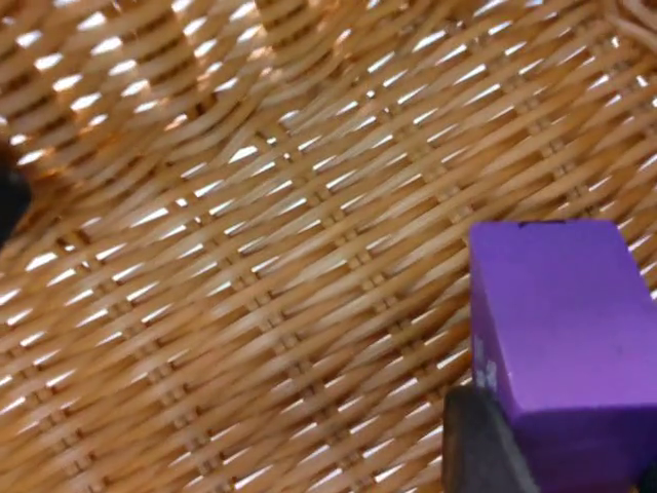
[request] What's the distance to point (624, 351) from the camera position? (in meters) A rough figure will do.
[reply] 0.10 m
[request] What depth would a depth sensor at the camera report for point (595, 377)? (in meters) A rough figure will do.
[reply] 0.10 m
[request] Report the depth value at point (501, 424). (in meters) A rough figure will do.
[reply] 0.10 m
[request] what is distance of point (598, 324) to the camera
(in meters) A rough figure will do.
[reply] 0.10 m
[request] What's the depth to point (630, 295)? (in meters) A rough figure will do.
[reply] 0.11 m
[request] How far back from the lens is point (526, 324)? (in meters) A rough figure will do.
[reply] 0.10 m
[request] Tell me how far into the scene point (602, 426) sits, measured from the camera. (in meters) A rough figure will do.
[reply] 0.10 m
